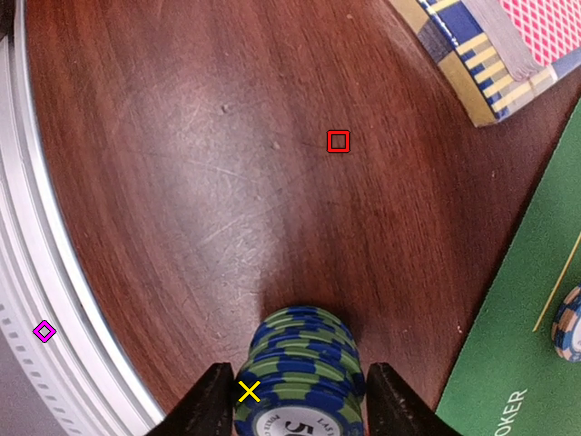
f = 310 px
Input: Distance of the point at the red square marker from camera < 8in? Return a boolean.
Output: true
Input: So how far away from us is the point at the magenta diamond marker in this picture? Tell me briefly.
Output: Estimated at 5.4in.
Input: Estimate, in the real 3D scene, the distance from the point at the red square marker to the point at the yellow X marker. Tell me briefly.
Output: approx 3.3in
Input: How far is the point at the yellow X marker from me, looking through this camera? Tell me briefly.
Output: Looks like 2.9in.
